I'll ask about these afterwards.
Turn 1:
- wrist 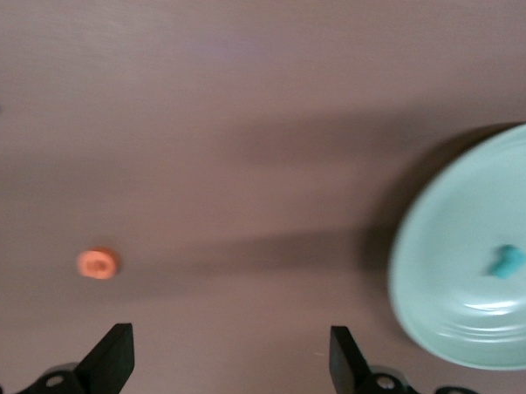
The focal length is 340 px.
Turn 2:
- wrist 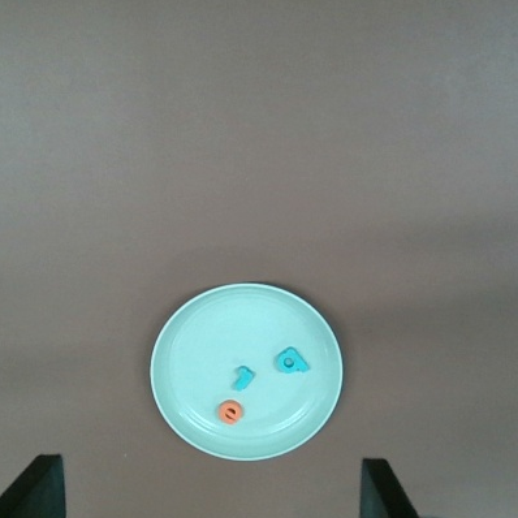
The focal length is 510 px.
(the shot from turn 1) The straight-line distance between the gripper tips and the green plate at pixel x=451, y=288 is 19 cm.
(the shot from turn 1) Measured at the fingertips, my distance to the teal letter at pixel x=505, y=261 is 22 cm.
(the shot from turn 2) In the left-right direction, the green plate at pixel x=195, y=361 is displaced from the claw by 4 cm to the left.
